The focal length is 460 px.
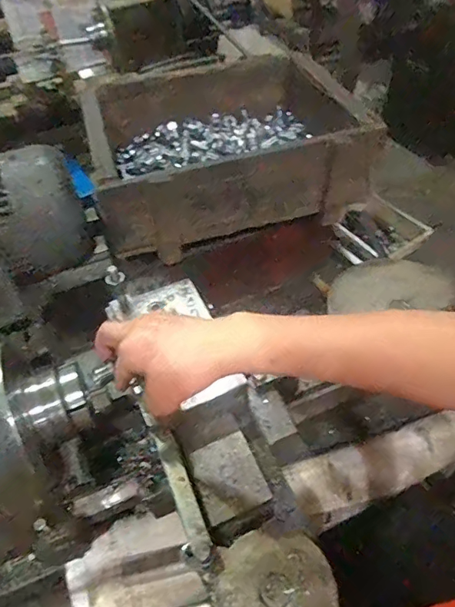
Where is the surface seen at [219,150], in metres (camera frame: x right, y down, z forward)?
(-0.012, -0.237, 0.717)

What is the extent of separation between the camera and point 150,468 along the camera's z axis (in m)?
0.497

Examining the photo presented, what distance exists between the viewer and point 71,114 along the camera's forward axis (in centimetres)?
115.9

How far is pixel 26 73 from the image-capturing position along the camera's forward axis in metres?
1.190

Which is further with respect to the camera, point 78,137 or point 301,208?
point 78,137

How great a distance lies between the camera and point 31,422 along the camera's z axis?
43.3 centimetres

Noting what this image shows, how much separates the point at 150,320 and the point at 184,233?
0.292m

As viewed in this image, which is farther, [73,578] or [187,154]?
[187,154]

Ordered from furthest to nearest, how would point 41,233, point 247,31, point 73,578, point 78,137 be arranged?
point 247,31 → point 78,137 → point 41,233 → point 73,578

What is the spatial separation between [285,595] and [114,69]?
1291mm

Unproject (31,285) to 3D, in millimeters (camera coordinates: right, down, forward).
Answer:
(-284, -26, 673)

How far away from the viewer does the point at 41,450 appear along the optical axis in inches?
17.09

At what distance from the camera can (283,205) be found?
680 millimetres

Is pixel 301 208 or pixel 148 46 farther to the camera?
pixel 148 46

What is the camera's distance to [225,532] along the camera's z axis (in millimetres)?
446

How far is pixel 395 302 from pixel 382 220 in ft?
1.229

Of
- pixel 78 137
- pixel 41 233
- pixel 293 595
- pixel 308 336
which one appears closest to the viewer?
pixel 308 336

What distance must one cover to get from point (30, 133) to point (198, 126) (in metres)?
0.579

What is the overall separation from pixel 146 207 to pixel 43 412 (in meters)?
0.324

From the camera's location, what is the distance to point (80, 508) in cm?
50.3

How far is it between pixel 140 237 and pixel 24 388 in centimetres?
30.5

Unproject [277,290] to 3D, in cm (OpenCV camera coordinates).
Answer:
(8.9, -2.3, 83.7)

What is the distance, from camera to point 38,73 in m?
1.170
